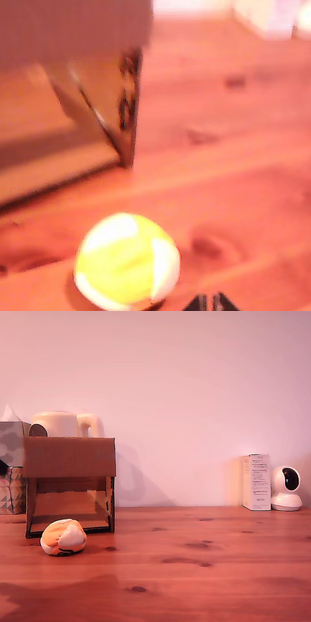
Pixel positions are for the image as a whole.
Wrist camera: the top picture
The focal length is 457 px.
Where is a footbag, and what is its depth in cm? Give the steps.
Location: (127, 262)
Edge pixels: (83, 239), (171, 291)
Apparent size = sqrt((171 - 83)**2 + (291 - 239)**2) = 102 px
Real size ~ 5.9 cm
Depth = focal length * real size / apparent size = 457 * 5.9 / 102 = 26.4 cm
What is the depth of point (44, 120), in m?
0.357
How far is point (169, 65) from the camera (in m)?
0.554
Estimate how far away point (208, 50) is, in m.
0.610
